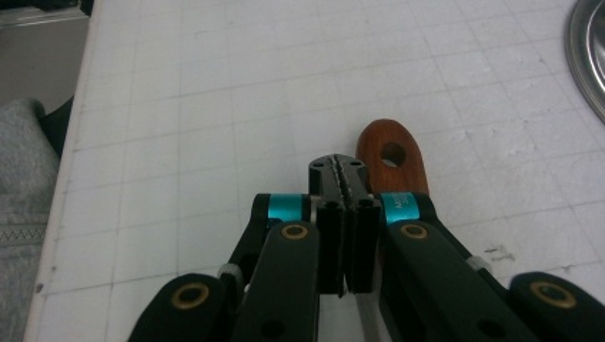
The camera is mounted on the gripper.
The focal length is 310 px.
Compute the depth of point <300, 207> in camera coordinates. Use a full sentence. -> Relative to the camera, point <300, 207> sits at a depth of 3.0 in.
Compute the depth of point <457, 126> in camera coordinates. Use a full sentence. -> Relative to the camera, point <457, 126> sits at a depth of 5.0 in.
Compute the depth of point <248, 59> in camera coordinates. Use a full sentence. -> Relative to the camera, point <248, 59> sits at a depth of 5.9 in.
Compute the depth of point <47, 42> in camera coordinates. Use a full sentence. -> Relative to the camera, point <47, 42> sits at a depth of 43.5 in.
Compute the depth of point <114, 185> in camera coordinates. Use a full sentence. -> Relative to the camera, point <114, 185> sits at a depth of 4.9 in.
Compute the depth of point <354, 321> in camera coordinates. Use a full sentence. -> Relative to the camera, point <354, 321> sits at a depth of 3.9 in.
